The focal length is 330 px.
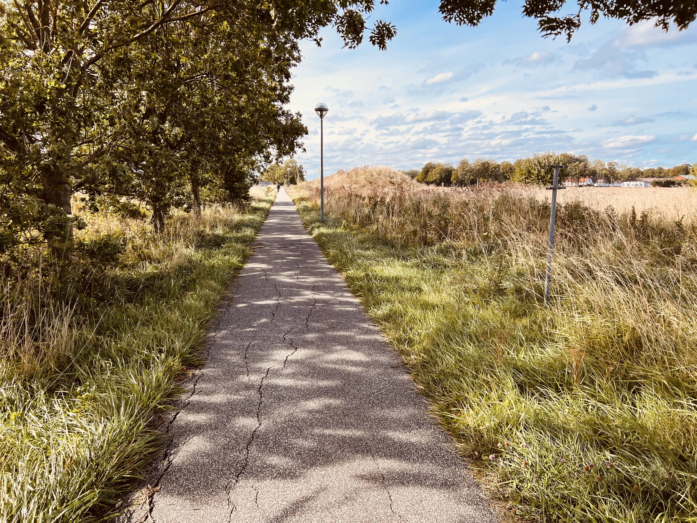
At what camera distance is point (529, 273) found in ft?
15.9

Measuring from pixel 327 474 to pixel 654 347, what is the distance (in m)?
2.77

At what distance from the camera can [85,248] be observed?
4.58 meters

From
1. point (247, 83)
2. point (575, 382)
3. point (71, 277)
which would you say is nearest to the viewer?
point (575, 382)

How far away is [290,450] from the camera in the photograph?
2279 mm

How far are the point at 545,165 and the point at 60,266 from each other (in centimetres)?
1557

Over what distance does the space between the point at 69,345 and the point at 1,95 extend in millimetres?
2771

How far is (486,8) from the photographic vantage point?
5031mm

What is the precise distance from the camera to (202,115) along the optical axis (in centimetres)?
782

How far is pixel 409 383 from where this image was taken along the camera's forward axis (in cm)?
312

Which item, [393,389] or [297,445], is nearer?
[297,445]

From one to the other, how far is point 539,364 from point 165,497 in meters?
2.92

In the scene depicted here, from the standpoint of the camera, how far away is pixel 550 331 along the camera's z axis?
138 inches

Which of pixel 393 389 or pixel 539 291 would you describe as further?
pixel 539 291

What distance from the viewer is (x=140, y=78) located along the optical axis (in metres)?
6.73

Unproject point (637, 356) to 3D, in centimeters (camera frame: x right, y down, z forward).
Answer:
(246, 81, 285)

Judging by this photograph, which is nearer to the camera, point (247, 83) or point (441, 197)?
point (247, 83)

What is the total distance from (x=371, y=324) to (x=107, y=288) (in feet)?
12.6

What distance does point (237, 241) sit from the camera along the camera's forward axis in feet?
32.9

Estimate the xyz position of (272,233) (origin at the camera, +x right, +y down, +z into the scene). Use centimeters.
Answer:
(-289, -106, 1275)

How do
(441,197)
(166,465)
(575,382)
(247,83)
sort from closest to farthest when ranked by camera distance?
(166,465) < (575,382) < (247,83) < (441,197)

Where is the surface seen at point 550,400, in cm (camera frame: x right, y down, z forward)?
(154, 107, 256)

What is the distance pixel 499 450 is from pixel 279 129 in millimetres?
10970
